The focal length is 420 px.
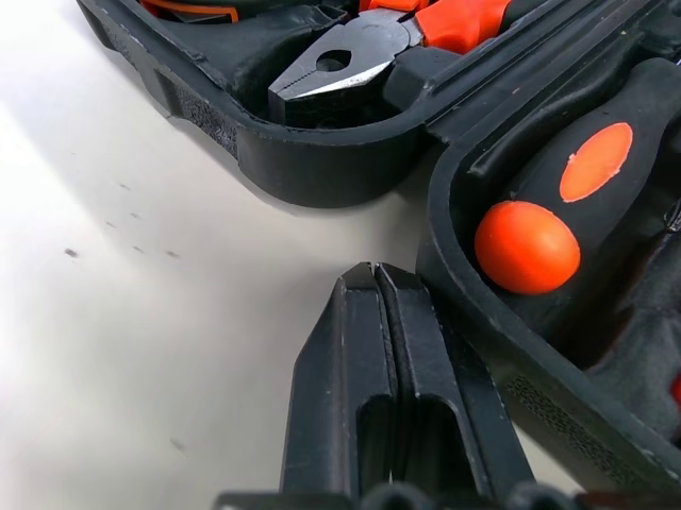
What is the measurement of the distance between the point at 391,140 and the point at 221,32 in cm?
5.7

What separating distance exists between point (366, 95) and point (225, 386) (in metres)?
0.077

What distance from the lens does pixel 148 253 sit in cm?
10.2

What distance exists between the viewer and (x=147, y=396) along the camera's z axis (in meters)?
0.085

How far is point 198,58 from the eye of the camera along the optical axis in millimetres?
99

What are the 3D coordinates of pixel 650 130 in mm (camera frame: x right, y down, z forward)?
(79, -32, 105)

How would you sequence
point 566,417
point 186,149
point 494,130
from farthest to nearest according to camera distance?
point 186,149, point 494,130, point 566,417

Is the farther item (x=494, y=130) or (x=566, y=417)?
(x=494, y=130)

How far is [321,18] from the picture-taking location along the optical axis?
11.4 cm

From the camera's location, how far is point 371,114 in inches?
4.27

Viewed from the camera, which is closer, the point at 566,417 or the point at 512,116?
the point at 566,417

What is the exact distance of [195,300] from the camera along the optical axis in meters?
0.097

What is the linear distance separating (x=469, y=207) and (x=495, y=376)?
38 millimetres

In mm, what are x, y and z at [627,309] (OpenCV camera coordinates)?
(61, 11, 88)

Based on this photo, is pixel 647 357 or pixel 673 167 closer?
pixel 647 357

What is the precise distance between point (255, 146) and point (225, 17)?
0.152 feet

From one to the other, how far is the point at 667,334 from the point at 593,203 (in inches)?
1.21

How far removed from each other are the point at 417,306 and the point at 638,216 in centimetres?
8.1

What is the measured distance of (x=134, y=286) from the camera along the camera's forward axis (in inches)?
3.85

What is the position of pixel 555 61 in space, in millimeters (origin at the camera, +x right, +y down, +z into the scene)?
(55, -50, 106)

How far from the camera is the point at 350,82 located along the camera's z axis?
10.1 cm

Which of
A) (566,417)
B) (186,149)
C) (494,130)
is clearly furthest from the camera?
(186,149)

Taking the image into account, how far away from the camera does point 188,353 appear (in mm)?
90
